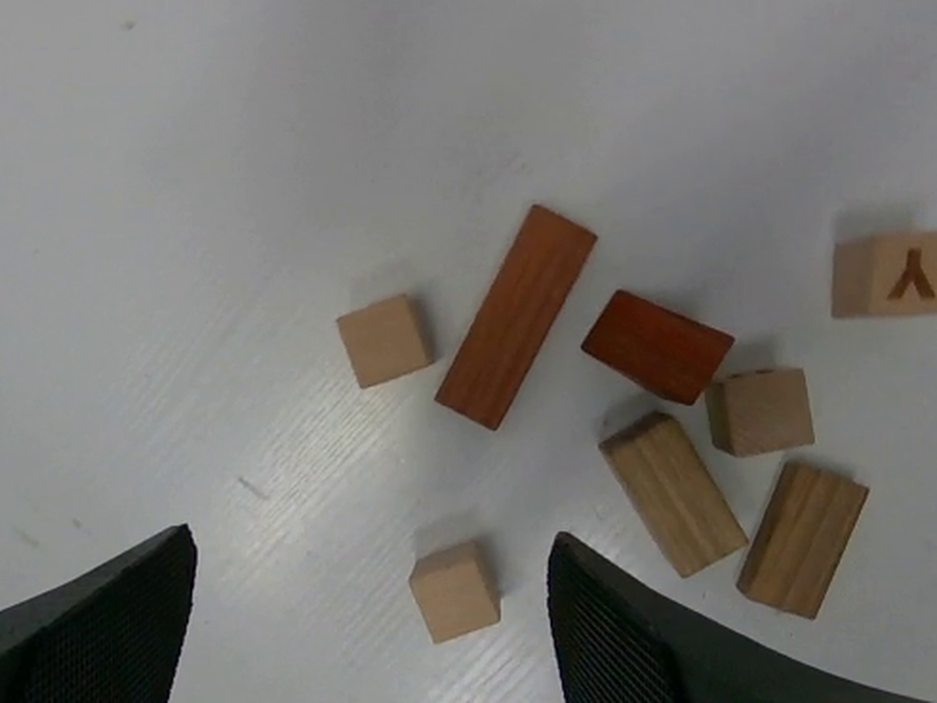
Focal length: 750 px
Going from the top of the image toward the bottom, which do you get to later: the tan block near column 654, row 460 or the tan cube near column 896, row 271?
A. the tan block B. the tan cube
A. the tan block
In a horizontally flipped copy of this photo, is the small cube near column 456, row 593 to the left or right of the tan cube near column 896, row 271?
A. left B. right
B. right
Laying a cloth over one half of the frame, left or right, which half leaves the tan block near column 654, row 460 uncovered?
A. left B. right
A. left
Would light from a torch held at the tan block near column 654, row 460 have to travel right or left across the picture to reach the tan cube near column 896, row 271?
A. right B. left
A. right
